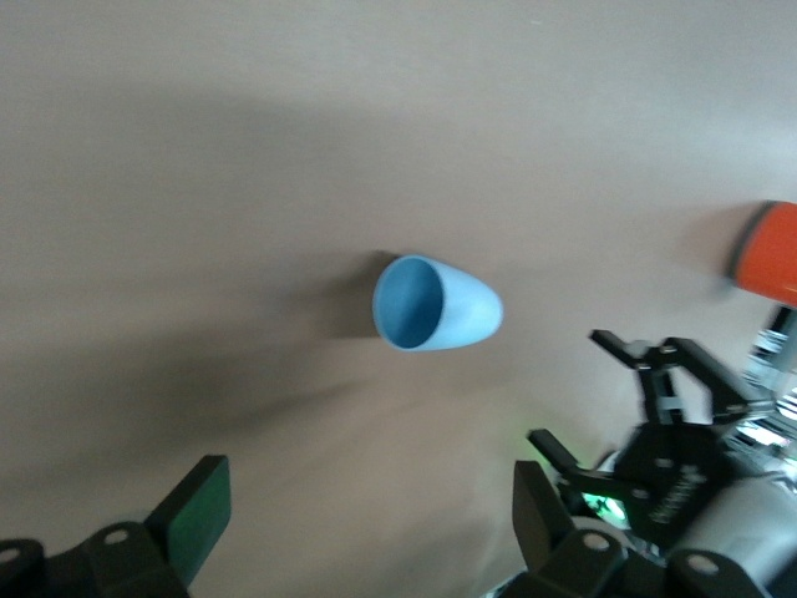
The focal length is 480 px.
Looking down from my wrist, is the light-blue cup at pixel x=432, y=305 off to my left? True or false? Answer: false
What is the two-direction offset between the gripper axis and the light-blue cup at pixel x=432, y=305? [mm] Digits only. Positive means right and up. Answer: 38, 36
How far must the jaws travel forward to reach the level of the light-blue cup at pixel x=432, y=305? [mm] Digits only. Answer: 284
